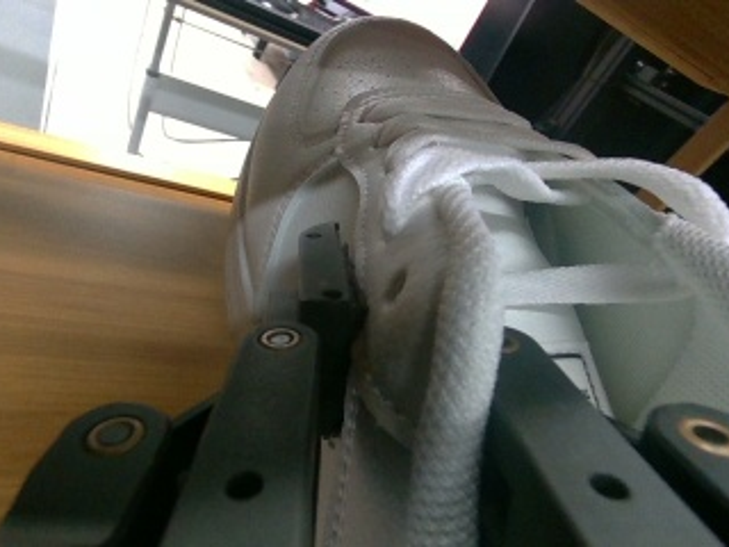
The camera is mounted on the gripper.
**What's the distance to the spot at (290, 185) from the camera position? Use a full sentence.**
The estimated depth of the spot at (290, 185) from the camera is 15cm.

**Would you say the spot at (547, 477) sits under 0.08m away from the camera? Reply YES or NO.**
YES

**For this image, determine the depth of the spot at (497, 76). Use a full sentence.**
The z-distance from the camera to the spot at (497, 76) is 138cm.

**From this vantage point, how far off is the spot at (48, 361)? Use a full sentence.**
From the viewpoint of this photo, the spot at (48, 361) is 15cm away.

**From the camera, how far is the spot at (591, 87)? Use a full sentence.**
The camera is separated from the spot at (591, 87) by 124cm.

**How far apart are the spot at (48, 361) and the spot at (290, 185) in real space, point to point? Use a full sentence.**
The distance of the spot at (48, 361) from the spot at (290, 185) is about 10cm.

